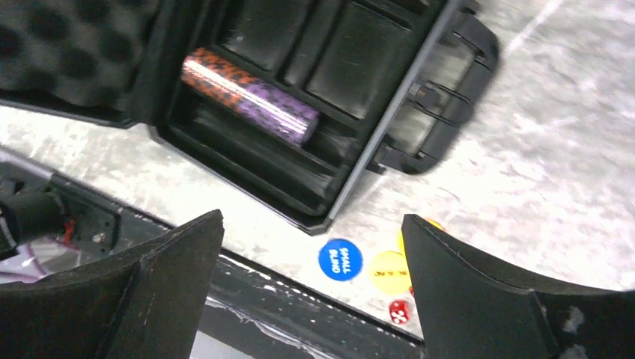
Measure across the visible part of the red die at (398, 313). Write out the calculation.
True size ≈ 2.4 cm
Edges: (397, 300), (400, 323)
Size in the image = √((400 − 397)² + (323 − 300)²) = 23 px
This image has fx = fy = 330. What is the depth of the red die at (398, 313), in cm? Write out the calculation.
Depth = focal length × true size ÷ size in the image = 330 × 2.4 ÷ 23 = 34.4 cm
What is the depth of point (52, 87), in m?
0.28
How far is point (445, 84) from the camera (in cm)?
29.9
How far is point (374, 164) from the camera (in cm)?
28.8
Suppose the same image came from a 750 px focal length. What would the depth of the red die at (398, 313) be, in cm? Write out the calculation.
Depth = focal length × true size ÷ size in the image = 750 × 2.4 ÷ 23 = 78.3 cm
